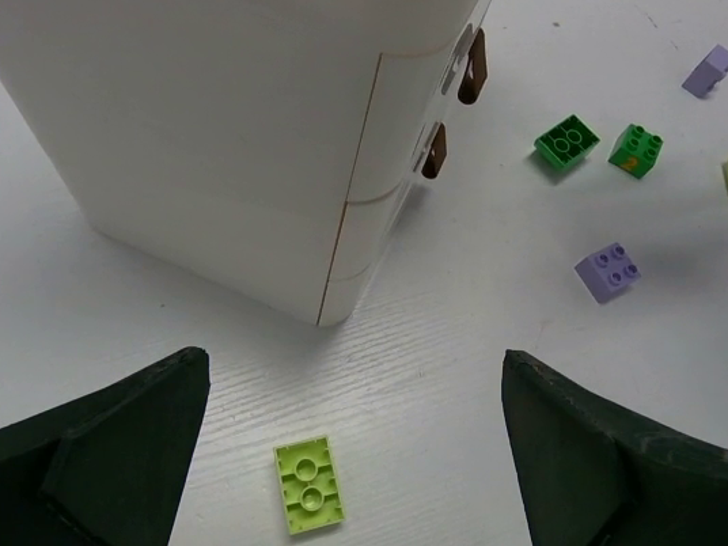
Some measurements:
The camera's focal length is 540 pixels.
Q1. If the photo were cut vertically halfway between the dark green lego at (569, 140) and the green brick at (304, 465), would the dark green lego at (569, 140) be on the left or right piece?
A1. right

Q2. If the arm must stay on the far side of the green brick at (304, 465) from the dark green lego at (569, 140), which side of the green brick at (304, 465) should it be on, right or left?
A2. left

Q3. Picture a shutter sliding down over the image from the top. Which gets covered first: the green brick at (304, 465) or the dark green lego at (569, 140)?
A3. the dark green lego

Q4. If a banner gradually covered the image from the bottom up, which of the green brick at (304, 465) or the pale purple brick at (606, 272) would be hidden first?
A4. the green brick

